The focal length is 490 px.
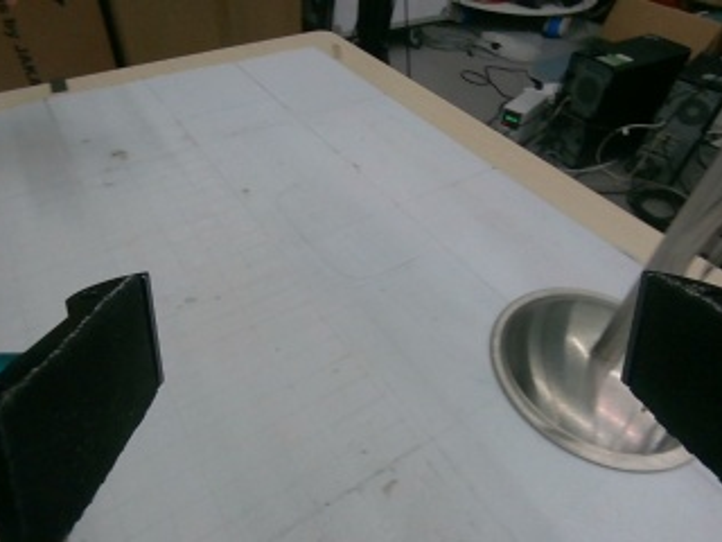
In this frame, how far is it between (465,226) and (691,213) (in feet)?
0.70

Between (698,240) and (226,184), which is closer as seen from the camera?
(698,240)

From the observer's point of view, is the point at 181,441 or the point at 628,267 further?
the point at 628,267

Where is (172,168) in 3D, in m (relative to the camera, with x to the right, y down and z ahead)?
(-0.195, -0.106, 0.497)

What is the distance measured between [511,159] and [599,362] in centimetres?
29.6

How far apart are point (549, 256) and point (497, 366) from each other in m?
0.14

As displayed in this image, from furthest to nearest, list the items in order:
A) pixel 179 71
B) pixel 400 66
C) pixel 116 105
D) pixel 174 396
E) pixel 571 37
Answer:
pixel 571 37 → pixel 400 66 → pixel 179 71 → pixel 116 105 → pixel 174 396

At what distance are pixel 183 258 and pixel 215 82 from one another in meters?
0.34

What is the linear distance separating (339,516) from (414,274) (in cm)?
19.8

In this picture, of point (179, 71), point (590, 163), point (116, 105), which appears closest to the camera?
point (116, 105)

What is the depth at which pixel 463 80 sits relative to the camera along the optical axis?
2.26 m

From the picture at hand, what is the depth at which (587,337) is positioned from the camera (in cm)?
35.9

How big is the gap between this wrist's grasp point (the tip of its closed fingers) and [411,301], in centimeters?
27.3

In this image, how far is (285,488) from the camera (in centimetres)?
27.6

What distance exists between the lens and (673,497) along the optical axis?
28.6 cm

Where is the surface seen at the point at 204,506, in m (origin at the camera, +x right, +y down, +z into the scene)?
(-0.087, 0.130, 0.265)

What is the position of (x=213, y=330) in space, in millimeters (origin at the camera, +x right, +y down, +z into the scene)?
(-108, 43, 351)

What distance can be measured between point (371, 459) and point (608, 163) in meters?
1.75

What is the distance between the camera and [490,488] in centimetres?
28.3

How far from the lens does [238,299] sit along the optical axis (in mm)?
375

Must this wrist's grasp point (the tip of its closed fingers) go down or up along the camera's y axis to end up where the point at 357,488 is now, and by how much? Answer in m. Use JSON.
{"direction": "down", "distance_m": 0.117}

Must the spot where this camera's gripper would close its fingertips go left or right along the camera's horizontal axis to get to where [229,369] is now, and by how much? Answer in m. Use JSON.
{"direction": "left", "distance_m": 0.093}

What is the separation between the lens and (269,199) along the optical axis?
18.36 inches

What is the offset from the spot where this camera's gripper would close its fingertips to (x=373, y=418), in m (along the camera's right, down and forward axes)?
(0.004, 0.087, 0.197)

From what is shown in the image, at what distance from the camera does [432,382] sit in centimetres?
33.2

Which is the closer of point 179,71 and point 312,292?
point 312,292

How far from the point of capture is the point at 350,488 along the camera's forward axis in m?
0.28
